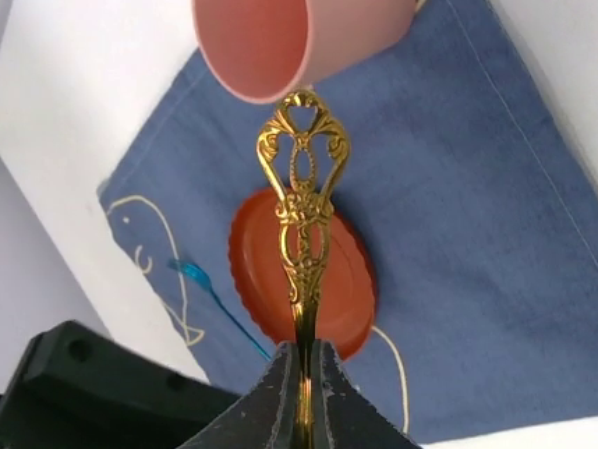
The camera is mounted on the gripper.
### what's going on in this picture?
a gripper is holding an ornate gold utensil by its end, above a blue cloth with a reddish dish, a pink cup and a thin blue utensil on it.

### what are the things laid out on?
a blue cloth

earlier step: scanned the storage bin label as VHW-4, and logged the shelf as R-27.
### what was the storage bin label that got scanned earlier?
VHW-4

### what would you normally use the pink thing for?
it looks like a cup, so it's for drinking from.

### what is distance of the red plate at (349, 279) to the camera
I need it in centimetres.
48.3 cm

